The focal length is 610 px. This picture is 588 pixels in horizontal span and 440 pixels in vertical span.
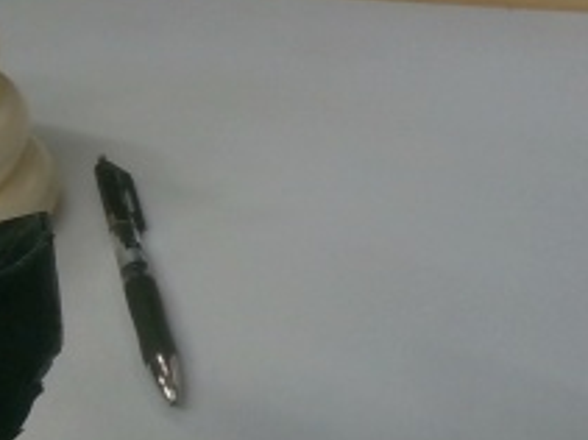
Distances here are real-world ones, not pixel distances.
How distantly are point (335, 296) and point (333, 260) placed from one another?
1.8 centimetres

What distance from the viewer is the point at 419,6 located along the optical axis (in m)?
0.393

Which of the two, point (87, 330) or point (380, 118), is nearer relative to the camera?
point (87, 330)

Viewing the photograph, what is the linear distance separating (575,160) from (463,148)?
0.152ft

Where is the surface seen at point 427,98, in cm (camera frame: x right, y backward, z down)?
(6.8, -30.6, -6.2)

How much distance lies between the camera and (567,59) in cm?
31.8

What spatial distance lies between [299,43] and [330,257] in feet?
0.623

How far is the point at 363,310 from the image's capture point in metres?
0.211

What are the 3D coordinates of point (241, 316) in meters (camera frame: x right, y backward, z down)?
(-0.019, -0.216, 0.034)

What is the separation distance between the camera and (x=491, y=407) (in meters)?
0.178

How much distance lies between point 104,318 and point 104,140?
0.414 ft

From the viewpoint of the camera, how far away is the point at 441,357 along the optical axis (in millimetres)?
193

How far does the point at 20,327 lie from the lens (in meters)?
0.075

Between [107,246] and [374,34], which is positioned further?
[374,34]

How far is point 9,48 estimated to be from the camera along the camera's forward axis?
1.402 feet

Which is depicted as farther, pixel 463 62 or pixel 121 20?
pixel 121 20

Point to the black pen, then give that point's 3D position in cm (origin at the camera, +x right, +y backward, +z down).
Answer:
(140, 279), at (-5.6, -22.2, 2.2)

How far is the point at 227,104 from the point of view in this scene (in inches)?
12.95
